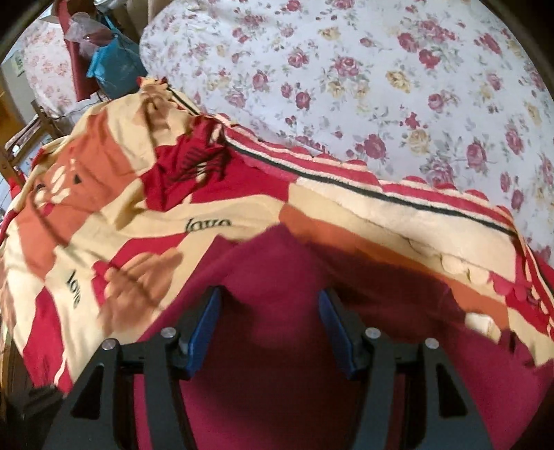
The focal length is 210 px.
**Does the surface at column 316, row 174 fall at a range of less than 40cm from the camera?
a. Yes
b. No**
a

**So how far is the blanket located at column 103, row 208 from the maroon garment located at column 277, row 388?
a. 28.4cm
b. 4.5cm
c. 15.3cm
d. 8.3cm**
a

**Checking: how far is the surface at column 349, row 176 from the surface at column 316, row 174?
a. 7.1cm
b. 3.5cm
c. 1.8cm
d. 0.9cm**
b

